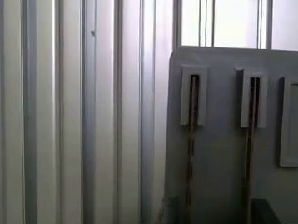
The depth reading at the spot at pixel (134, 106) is 23 cm.
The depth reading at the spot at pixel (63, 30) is 23 cm.
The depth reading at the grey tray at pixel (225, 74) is 21 cm.
